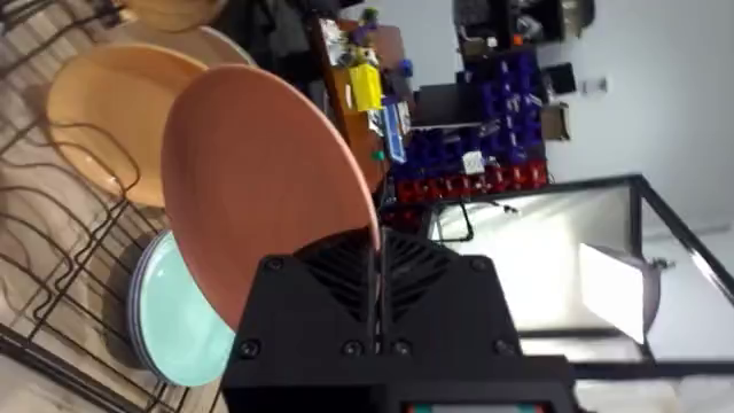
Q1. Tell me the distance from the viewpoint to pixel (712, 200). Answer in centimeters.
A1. Somewhere near 374.4 cm.

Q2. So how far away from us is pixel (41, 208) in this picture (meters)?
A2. About 0.364 m from the camera.

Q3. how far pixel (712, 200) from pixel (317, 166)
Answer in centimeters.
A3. approx 468.8 cm

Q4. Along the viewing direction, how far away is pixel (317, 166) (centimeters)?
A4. Its depth is about 20.4 cm.

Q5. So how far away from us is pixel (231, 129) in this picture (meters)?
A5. Around 0.219 m.

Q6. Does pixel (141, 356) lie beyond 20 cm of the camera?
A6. Yes.

